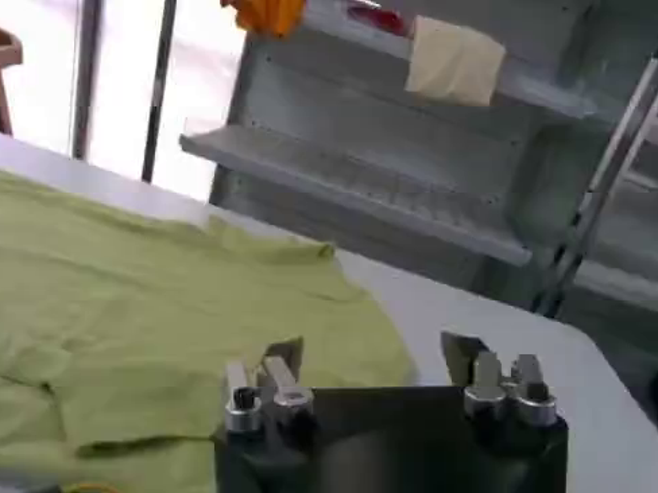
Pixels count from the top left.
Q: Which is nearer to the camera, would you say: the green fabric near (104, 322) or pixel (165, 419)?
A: pixel (165, 419)
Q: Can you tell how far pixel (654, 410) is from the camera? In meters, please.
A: 1.177
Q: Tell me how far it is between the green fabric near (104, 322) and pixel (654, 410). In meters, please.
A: 1.439
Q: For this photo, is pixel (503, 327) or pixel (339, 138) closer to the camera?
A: pixel (503, 327)
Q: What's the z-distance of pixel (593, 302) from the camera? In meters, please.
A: 1.368
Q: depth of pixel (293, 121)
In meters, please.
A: 1.420
